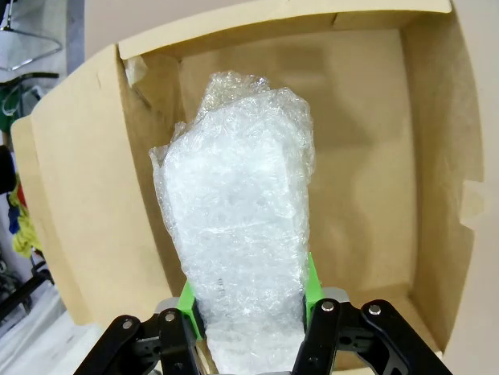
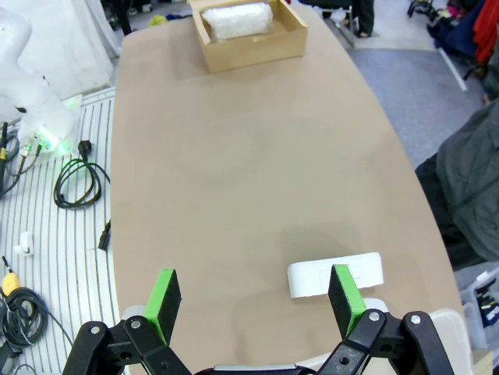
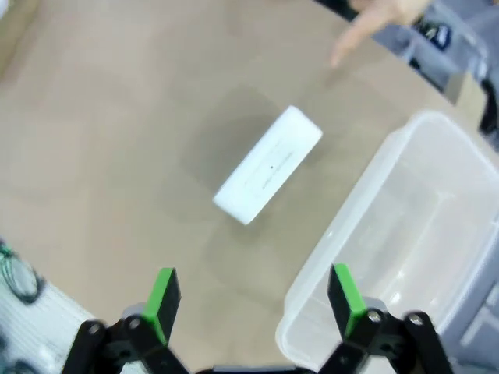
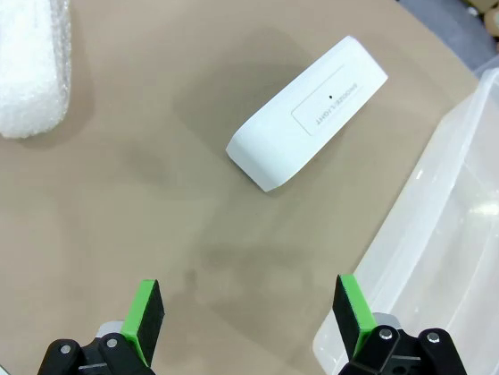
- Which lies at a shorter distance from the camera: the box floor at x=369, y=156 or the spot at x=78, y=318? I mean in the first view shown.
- The box floor at x=369, y=156
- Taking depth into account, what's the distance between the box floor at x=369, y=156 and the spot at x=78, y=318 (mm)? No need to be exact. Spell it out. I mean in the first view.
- Three hundred thirty-six millimetres
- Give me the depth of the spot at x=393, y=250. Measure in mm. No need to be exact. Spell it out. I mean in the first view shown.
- Two hundred thirty-one millimetres
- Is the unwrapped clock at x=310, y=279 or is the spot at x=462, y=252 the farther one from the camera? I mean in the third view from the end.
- The spot at x=462, y=252
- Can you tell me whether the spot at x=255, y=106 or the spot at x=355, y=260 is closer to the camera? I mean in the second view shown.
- The spot at x=355, y=260
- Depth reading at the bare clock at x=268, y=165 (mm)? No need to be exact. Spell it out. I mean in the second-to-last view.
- Two hundred ninety-five millimetres
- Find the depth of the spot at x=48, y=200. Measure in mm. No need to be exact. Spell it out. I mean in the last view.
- Two hundred forty-three millimetres
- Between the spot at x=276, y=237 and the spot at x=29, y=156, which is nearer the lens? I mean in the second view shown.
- The spot at x=276, y=237
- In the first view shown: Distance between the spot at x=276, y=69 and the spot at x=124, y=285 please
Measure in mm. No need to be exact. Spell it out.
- One hundred ninety-five millimetres
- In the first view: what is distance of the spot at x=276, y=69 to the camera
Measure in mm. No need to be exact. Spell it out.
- Two hundred six millimetres
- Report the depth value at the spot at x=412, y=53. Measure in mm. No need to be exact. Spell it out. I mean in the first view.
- One hundred seventy-six millimetres
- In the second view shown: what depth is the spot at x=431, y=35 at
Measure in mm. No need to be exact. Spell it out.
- Two thousand two hundred fifty-three millimetres
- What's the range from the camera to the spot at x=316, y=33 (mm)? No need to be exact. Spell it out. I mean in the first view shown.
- One hundred ninety-four millimetres
